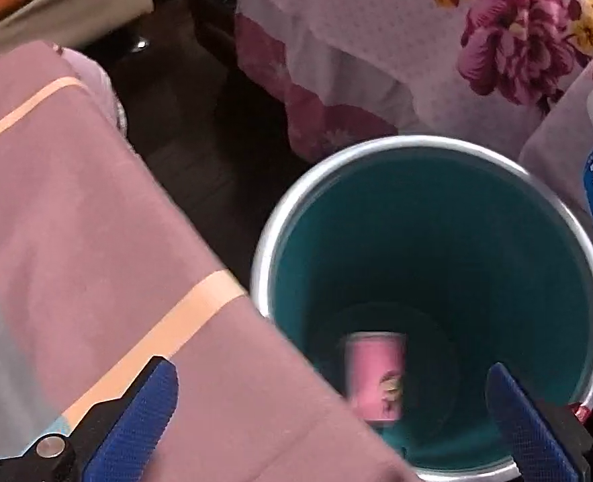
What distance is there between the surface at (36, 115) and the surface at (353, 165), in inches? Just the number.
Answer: 8.9
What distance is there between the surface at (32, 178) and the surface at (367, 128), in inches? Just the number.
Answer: 15.7
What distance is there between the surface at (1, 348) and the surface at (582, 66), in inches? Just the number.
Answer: 15.7
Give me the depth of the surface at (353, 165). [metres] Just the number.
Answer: 0.277
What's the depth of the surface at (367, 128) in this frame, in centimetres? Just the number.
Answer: 50.3
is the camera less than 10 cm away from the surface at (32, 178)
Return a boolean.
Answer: false
